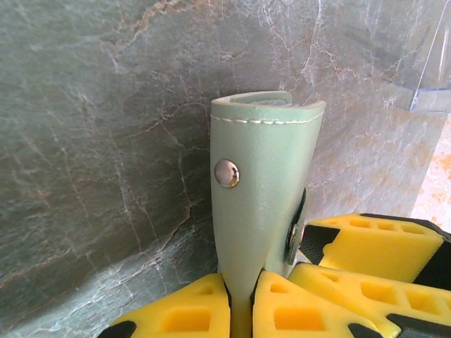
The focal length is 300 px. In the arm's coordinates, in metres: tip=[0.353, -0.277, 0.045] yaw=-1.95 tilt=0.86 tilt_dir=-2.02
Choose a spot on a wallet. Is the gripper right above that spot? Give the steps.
Wallet: pixel (255, 188)
Where the gripper would land: (178, 247)
Error right in the picture: about -0.001 m
Error up in the picture: about 0.040 m
Picture right, in the arm's axes = (cos(yaw), sin(yaw)) = (cos(-1.95), sin(-1.95)) = (-0.370, -0.929)
Picture up, in the arm's axes = (-sin(yaw), cos(yaw)) = (0.929, -0.370)
Move = error right * picture right + error up * picture up = -0.001 * (-0.370, -0.929) + 0.040 * (0.929, -0.370) = (0.038, -0.014) m
Target = tip + move = (0.353, -0.277) + (0.038, -0.014) = (0.391, -0.291) m
Length of the move = sqrt(0.038^2 + (-0.014)^2) = 0.040 m
Lined up (within 0.02 m)? 0.040 >= 0.02, so no
